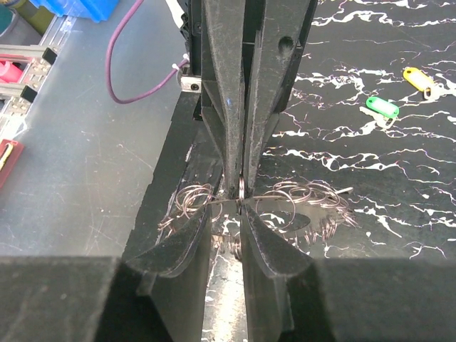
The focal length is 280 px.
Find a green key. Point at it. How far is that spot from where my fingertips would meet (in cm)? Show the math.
Where the fingertips would meet: pixel (225, 211), depth ≈ 14.9 cm
Green key: pixel (388, 110), depth ≈ 41.5 cm
Ahead = object depth - fingertip depth = 41.5 - 14.9 = 26.6 cm
Right of the fingertips ≈ 24.2 cm
Down from the fingertips ≈ -11.5 cm
Distance = √(ahead² + right² + down²) = √(26.6² + 24.2² + (-11.5)²) = 37.8 cm
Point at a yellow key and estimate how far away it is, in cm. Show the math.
Position in the image: (414, 75)
Opposite edges: (405, 70), (429, 87)
Size in the image = √((429 - 405)² + (87 - 70)²) = 29 px
Actual size ≈ 4.4 cm
Depth = focal length × actual size / size in the image = 280 × 4.4 / 29 = 42.5 cm
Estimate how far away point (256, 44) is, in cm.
15.5
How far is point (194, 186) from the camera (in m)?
0.462
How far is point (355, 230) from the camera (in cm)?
37.6
